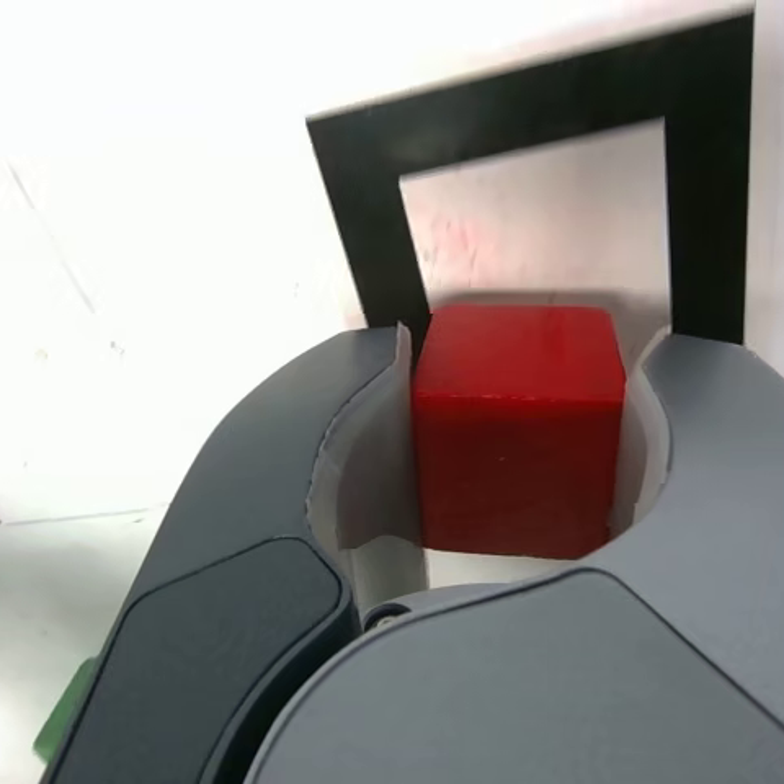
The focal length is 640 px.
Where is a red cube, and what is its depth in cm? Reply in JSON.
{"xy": [520, 474], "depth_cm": 12.2}
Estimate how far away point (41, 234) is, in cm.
17.1
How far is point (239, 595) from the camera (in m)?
0.07
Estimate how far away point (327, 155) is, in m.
0.15
